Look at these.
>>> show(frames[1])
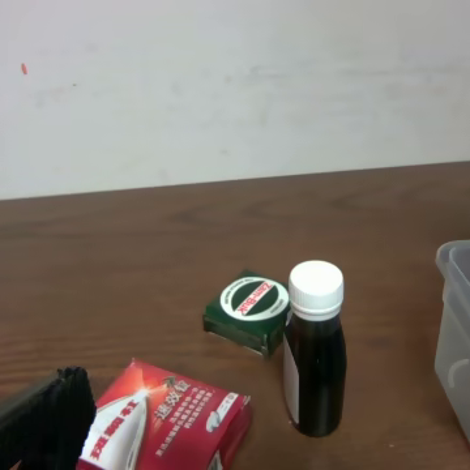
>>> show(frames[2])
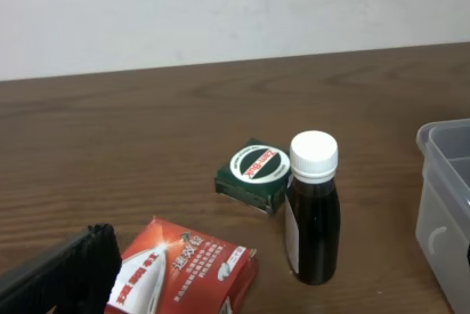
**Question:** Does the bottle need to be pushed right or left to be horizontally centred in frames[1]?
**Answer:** left

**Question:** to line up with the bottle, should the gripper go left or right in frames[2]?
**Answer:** right

